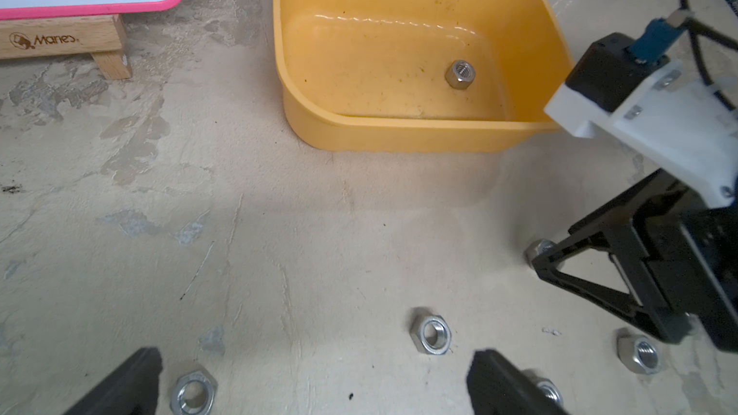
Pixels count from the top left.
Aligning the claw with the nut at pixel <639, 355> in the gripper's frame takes 247 mm right and 139 mm down.
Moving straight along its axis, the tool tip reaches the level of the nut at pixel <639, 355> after 106 mm.
